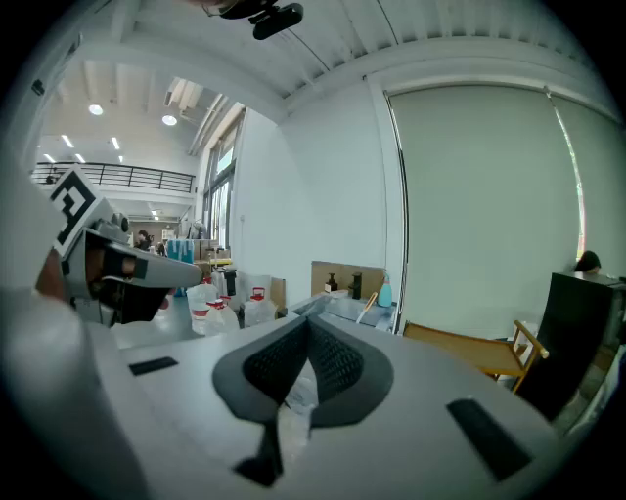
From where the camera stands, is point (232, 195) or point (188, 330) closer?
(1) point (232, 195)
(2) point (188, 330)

2

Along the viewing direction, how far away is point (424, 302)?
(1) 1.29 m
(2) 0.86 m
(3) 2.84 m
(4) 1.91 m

2

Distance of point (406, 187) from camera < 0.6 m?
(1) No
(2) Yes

1

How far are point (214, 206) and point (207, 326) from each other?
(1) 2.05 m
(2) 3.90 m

2

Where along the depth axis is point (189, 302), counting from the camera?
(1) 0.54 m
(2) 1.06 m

2

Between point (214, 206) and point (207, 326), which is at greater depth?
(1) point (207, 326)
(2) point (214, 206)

2

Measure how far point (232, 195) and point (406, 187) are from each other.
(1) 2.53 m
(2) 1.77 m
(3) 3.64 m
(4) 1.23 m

1

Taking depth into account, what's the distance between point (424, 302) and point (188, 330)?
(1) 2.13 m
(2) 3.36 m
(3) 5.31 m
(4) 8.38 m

1

